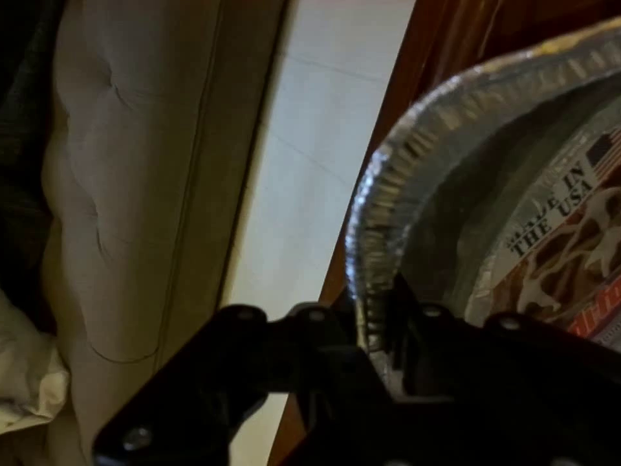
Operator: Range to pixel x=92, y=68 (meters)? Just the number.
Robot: 0.539
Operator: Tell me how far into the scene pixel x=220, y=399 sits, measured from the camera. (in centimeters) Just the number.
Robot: 9.4
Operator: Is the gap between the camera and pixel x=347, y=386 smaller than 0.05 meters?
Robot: No.
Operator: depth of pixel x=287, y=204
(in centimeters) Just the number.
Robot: 49.4
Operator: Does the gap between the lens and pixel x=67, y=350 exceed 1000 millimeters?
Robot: No.
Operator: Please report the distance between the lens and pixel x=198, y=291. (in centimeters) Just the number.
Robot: 62.5
